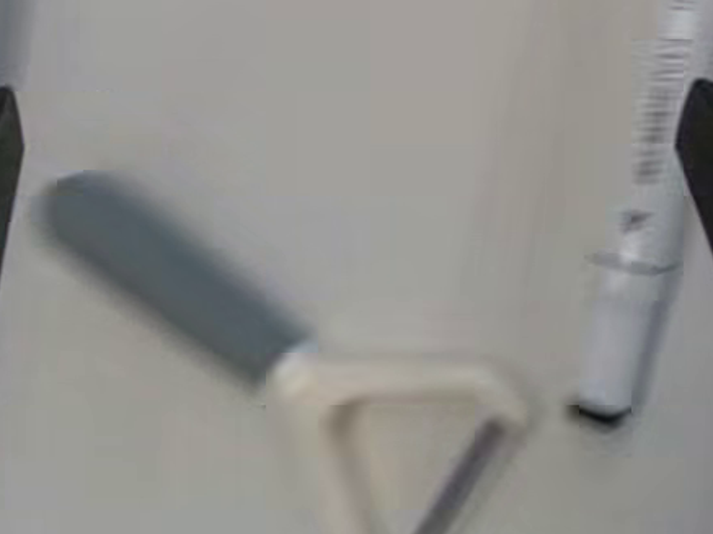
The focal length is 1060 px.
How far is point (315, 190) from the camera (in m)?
0.28
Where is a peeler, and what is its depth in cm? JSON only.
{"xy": [110, 224], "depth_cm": 29.1}
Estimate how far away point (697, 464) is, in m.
0.23
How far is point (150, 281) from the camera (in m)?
0.28
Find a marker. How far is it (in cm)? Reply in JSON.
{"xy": [690, 48], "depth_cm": 21.9}
